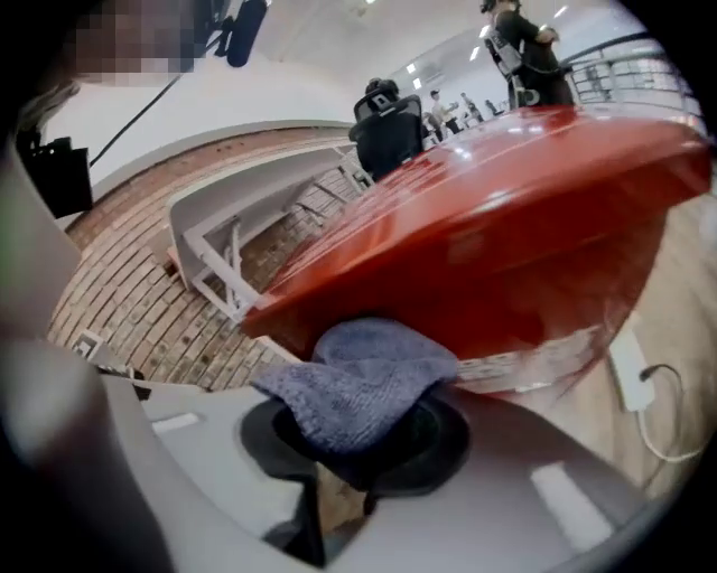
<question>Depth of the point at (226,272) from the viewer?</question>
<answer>I'd say 0.313 meters.</answer>
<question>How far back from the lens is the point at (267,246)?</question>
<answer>Somewhere near 0.886 meters.</answer>
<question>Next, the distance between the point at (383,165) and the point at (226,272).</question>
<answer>~1.198 meters</answer>
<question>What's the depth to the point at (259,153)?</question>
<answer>I'd say 0.932 meters.</answer>
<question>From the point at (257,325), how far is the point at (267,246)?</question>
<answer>roughly 0.905 meters</answer>
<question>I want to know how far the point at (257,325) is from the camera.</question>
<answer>0.137 meters from the camera.</answer>
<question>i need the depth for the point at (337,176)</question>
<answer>Roughly 1.526 meters.</answer>
